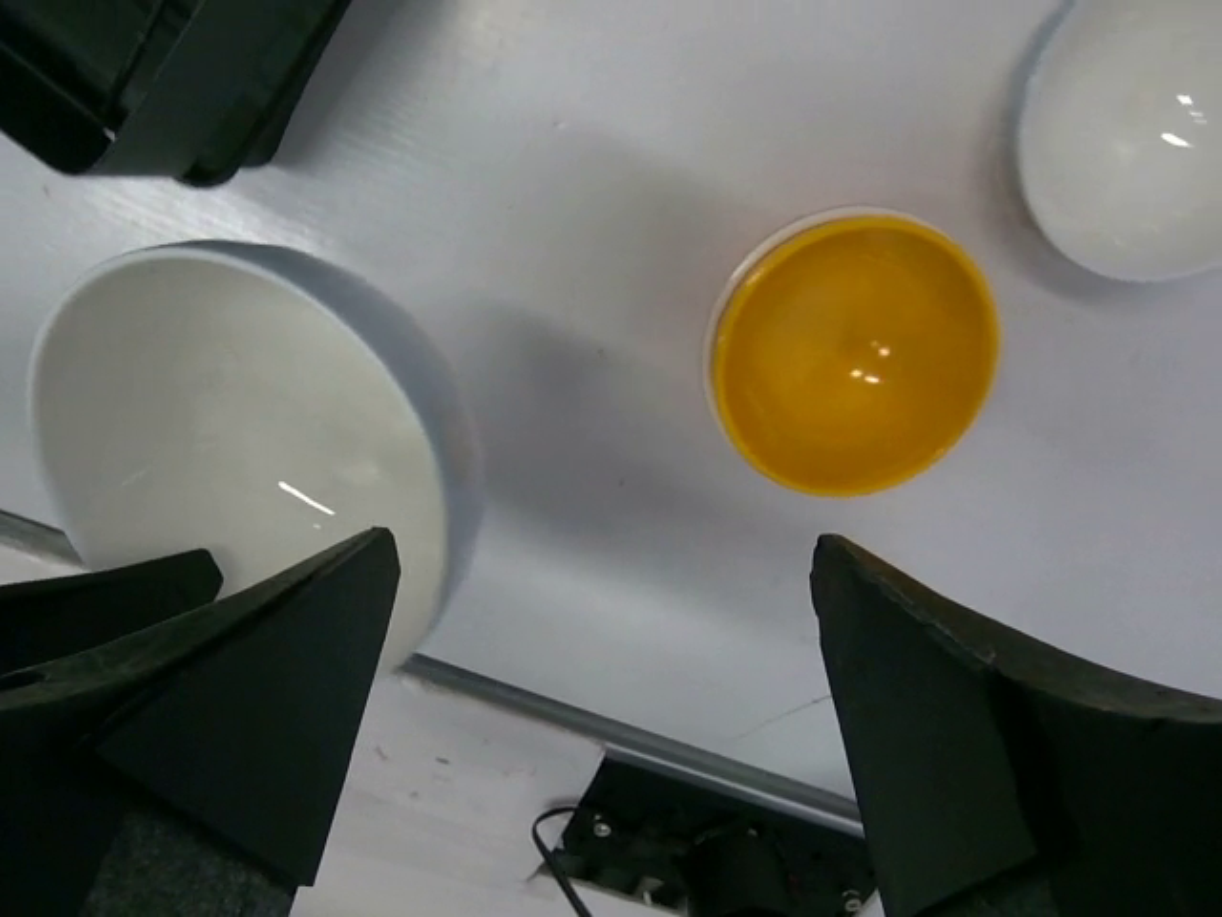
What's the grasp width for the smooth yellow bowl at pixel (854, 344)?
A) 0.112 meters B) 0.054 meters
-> A
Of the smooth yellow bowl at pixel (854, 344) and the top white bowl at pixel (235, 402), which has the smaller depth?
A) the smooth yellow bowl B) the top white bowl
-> B
